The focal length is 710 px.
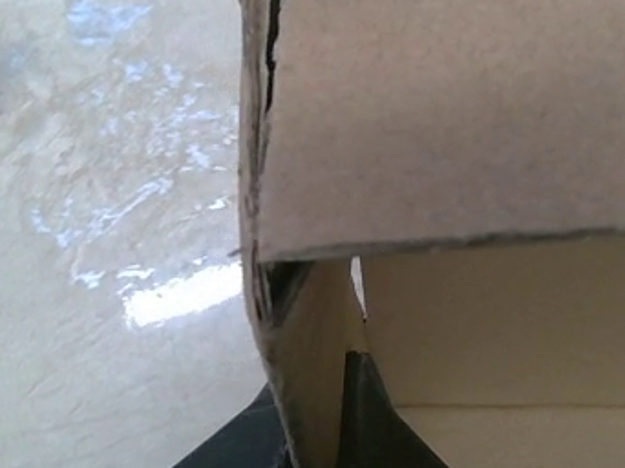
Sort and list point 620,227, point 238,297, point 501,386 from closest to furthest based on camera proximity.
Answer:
point 620,227, point 501,386, point 238,297

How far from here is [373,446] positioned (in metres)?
0.09

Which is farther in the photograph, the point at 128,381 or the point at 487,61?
the point at 128,381

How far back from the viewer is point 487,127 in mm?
66

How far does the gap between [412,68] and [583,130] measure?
0.71 inches

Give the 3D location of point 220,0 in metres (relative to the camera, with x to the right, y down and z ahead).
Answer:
(-0.033, -0.085, 0.263)

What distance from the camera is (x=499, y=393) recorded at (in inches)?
8.75

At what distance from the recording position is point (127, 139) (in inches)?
10.46

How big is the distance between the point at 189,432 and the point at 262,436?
170 mm

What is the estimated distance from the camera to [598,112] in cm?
6.5

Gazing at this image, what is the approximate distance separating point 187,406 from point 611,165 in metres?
0.22

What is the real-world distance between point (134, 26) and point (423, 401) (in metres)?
0.17

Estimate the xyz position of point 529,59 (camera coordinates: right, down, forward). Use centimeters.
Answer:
(2.2, -1.7, 6.9)

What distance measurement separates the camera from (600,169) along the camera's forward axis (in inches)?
2.43

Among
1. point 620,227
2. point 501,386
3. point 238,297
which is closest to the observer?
point 620,227

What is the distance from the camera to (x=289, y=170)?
0.220ft

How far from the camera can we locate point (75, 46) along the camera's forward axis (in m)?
0.27

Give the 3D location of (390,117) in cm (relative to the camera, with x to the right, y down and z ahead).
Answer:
(0.8, -1.1, 6.8)

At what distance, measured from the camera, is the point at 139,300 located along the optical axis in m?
0.26

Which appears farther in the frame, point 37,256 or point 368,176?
point 37,256

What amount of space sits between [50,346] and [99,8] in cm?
12.5

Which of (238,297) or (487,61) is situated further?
(238,297)

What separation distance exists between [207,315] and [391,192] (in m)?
0.20
